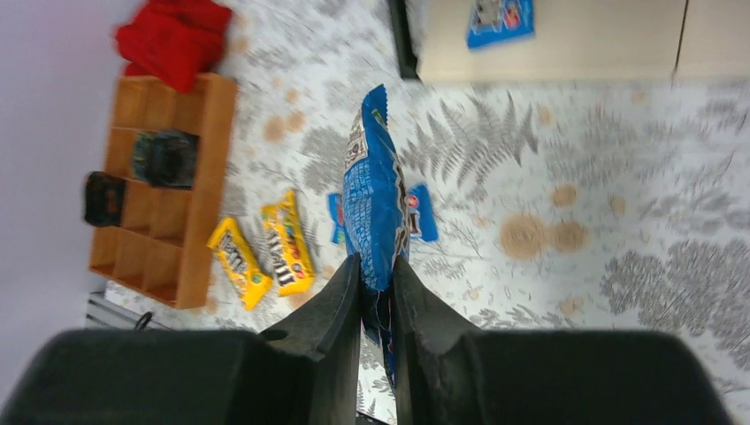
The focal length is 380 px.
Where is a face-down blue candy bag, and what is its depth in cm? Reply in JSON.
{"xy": [373, 194], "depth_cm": 14.5}
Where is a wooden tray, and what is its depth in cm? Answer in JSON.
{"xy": [149, 252], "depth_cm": 58.8}
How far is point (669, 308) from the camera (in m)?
0.322
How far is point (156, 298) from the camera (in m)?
0.574
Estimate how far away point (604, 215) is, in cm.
34.9
